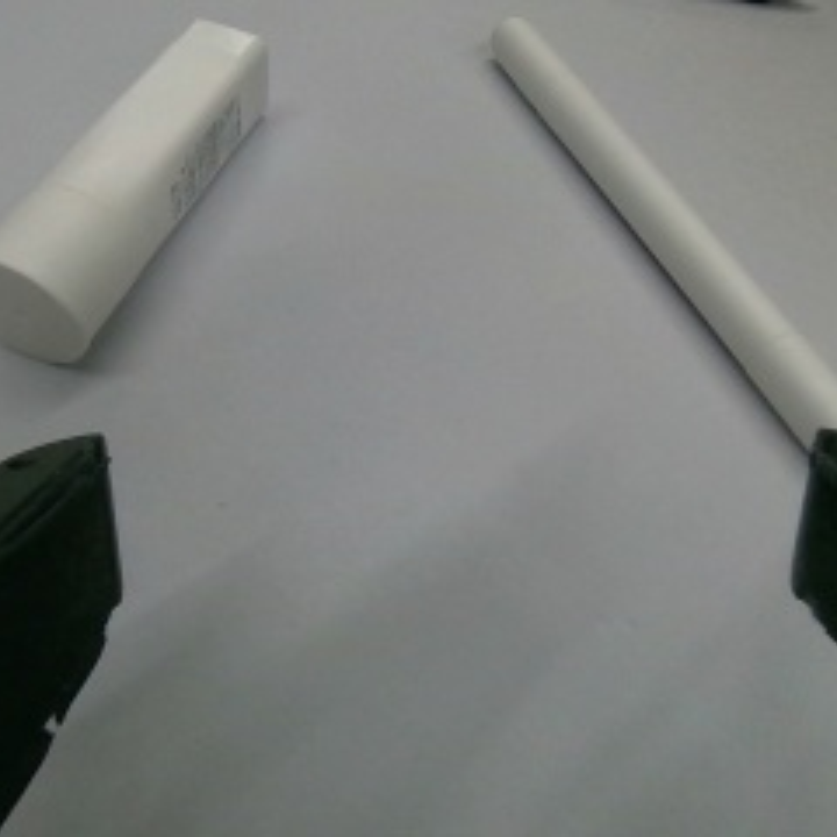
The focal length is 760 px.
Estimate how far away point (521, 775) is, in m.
0.11
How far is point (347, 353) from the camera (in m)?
0.15
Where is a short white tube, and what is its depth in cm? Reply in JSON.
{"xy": [113, 183], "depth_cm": 14.1}
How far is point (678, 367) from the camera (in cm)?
16.0
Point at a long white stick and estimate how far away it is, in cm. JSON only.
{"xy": [688, 245], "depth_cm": 16.6}
